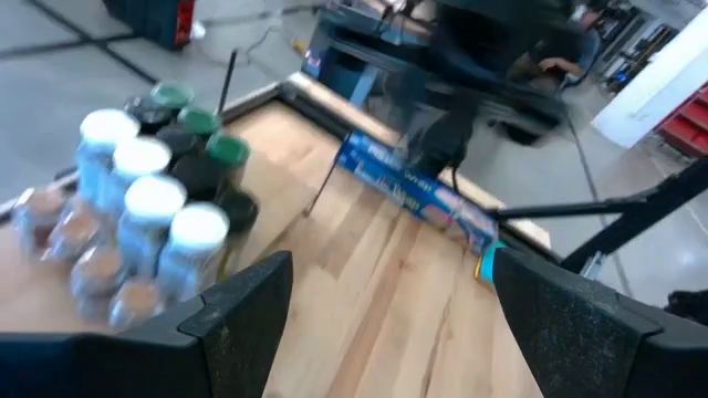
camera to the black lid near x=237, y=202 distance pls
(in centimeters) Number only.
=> 34.8
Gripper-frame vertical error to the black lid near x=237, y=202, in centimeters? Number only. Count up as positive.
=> -6.4
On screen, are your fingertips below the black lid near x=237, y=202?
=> yes
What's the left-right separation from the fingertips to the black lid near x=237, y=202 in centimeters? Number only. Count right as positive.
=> -12.7
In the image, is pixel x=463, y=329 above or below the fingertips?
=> below
